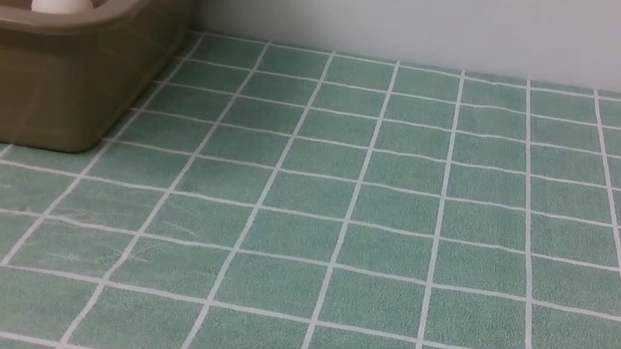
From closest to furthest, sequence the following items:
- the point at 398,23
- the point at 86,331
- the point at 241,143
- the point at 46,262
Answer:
the point at 86,331
the point at 46,262
the point at 241,143
the point at 398,23

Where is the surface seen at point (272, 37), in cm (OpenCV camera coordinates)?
(-2.8, -10.2, 60.3)

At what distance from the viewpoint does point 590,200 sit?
0.44m

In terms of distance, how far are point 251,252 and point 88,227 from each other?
81 millimetres

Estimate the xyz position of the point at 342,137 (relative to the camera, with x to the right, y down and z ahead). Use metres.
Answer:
(0.020, -0.023, 0.486)

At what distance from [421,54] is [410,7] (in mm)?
36

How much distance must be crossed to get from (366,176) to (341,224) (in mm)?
51

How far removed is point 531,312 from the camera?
357 mm

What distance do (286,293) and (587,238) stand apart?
16.8cm

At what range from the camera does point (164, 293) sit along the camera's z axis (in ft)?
1.17

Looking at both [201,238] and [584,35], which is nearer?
[201,238]

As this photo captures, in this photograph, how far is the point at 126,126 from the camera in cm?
48.0

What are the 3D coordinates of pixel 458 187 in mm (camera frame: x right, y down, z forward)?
(84, 7, 447)

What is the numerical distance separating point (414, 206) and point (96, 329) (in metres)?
0.18

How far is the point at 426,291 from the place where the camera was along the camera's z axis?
1.199ft

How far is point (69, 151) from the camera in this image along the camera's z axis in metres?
0.45

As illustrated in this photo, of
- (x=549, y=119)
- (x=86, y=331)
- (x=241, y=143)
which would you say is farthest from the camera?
(x=549, y=119)

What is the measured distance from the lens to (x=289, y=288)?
1.191ft

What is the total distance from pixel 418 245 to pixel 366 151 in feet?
0.31

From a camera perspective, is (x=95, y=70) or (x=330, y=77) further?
(x=330, y=77)

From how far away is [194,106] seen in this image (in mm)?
508

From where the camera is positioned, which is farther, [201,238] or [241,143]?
[241,143]

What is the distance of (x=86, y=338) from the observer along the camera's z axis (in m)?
0.33
